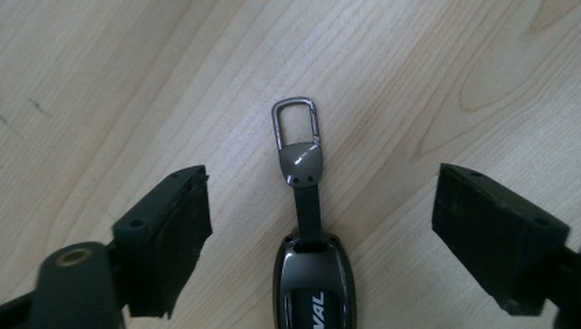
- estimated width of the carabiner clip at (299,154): 2.1 centimeters
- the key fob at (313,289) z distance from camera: 14.3 centimeters
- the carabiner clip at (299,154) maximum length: 4.4 centimeters
